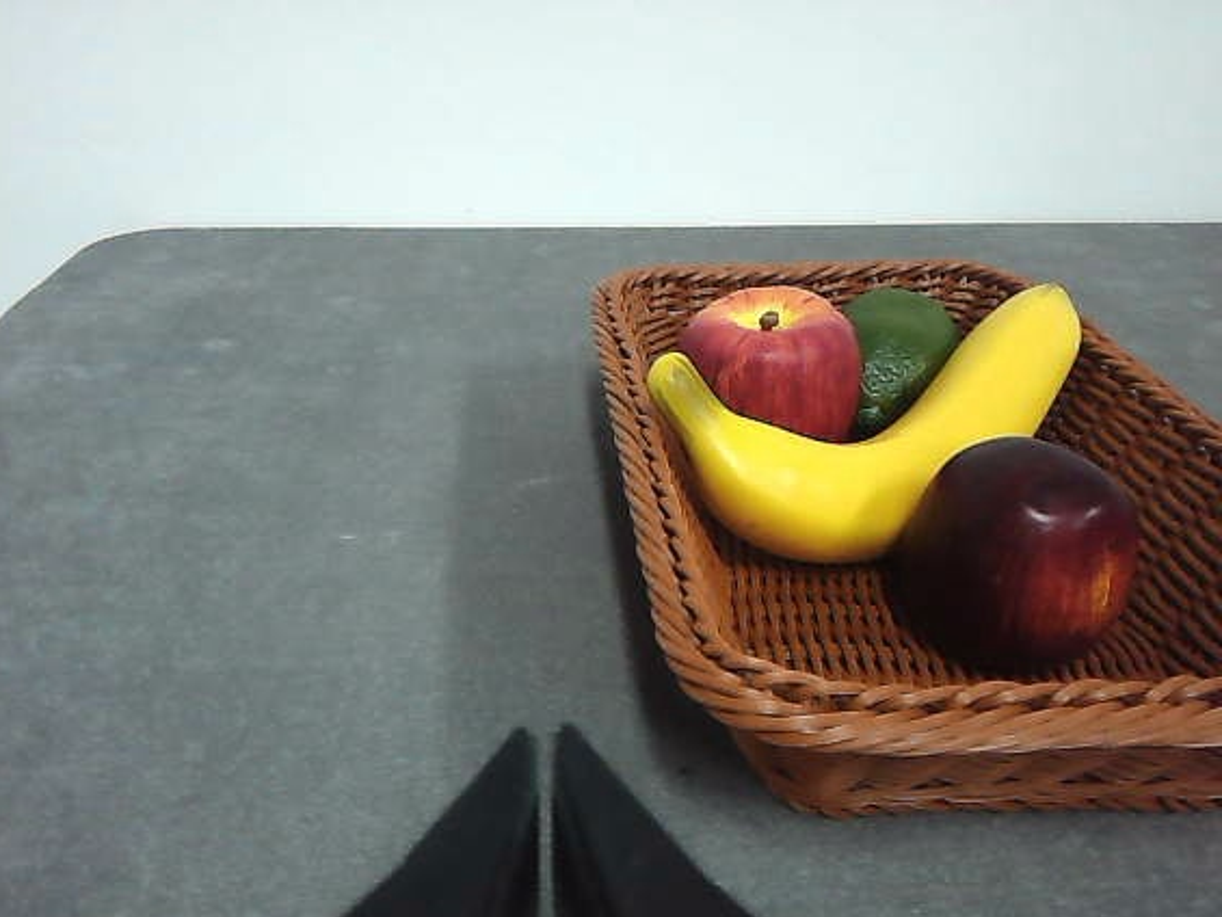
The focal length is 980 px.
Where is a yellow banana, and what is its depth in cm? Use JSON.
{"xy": [797, 496], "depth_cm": 30.6}
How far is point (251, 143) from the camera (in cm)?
65.5
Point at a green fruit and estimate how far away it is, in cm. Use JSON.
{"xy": [907, 334], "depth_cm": 38.3}
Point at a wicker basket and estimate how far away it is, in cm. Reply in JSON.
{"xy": [848, 712], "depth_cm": 20.9}
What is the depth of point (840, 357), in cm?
34.5
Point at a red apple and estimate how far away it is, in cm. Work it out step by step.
Location: (777, 351)
Endpoints: (689, 325), (860, 380)
Span in pixels = sqrt((860 - 689)**2 + (380 - 325)**2) = 180 px
True span ~ 6.4 cm
Depth = focal length * true span / span in pixels = 980 * 6.4 / 180 = 34.8 cm
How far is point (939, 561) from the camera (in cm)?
28.9
